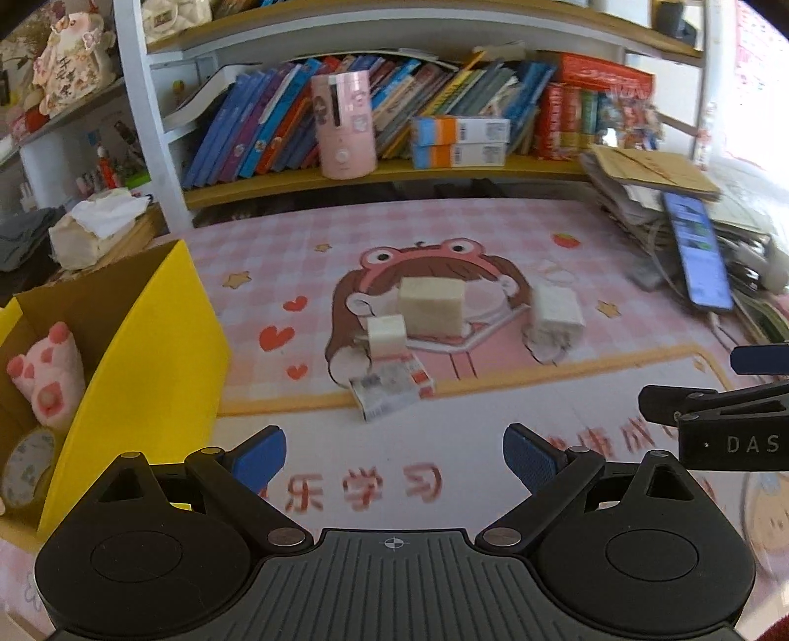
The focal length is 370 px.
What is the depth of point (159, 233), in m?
0.533
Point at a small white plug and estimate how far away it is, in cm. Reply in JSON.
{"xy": [387, 335], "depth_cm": 27.6}
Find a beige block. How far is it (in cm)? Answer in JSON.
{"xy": [432, 310], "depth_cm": 28.8}
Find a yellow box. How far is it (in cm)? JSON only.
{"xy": [148, 355], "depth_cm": 17.3}
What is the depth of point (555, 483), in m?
0.076
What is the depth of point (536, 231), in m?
0.440
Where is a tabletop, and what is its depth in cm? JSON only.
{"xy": [493, 231], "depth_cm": 43.8}
